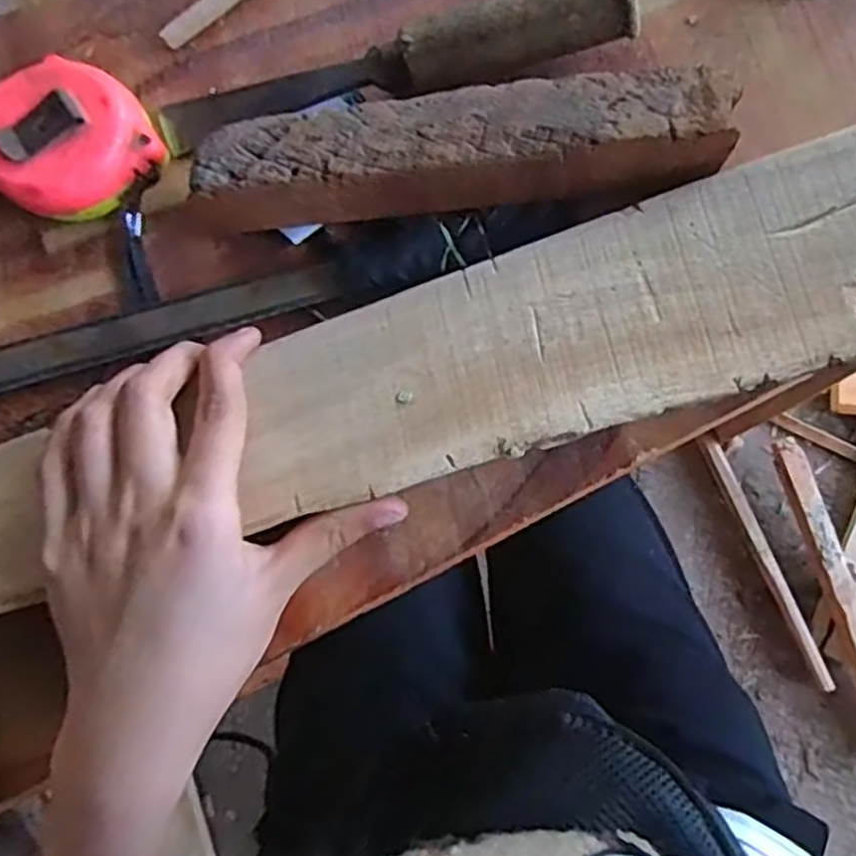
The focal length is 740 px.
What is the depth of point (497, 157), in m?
0.291
